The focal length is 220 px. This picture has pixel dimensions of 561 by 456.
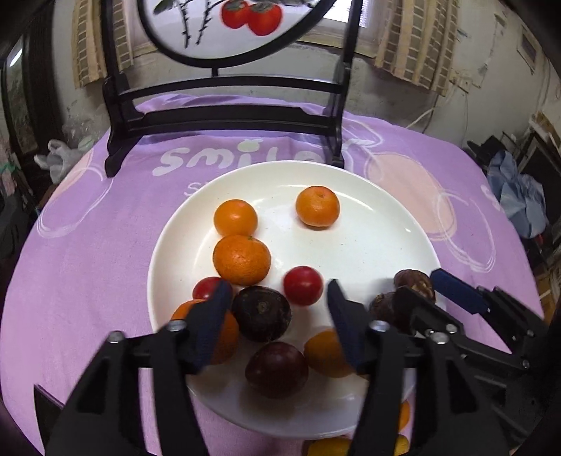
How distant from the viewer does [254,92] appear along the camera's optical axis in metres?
0.77

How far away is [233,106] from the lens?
268 mm

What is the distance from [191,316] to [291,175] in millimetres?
187

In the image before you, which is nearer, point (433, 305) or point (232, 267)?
point (433, 305)

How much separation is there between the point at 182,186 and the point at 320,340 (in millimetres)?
218

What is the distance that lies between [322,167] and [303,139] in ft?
0.37

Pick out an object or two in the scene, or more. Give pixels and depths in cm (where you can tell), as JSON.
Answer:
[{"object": "small glossy red tomato", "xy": [303, 285], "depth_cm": 13.7}, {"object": "dark purple round fruit", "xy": [261, 313], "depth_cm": 13.8}, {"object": "black wooden stand", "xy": [224, 116], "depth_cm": 27.6}, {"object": "round white ceramic plate", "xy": [367, 225], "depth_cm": 21.8}, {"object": "bare purple tablecloth", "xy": [88, 267]}]

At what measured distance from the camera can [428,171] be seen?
0.29 metres

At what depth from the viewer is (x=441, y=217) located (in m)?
0.24

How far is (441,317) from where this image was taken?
83 mm

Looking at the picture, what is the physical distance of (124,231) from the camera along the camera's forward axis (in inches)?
7.63

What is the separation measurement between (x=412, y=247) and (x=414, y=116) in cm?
95.8

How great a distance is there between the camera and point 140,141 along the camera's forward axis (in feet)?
1.01

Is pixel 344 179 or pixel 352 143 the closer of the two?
pixel 344 179

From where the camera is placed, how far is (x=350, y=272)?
0.19 m

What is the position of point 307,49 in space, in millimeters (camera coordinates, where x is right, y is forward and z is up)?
(119, 612, 704)

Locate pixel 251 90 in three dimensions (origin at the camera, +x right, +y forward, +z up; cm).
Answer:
(-10.9, 76.5, 59.3)

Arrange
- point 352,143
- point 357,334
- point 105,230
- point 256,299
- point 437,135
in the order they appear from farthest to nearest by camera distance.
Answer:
point 437,135 → point 352,143 → point 105,230 → point 256,299 → point 357,334
